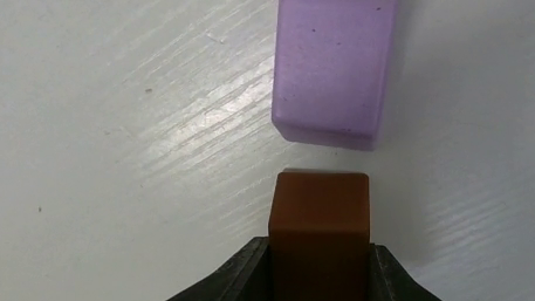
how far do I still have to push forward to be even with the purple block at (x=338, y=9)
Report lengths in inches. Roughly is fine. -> 1 inch
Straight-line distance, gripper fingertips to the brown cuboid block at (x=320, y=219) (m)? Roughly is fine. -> 0.02 meters
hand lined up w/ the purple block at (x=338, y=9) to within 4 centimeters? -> no
